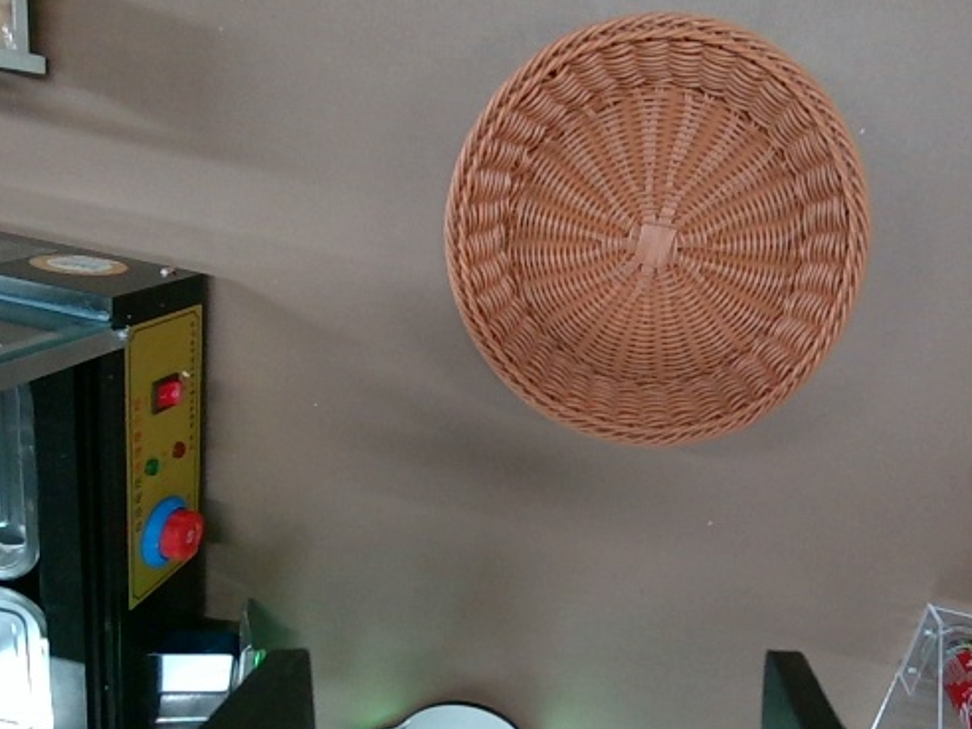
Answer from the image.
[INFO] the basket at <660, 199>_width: 29.1 cm
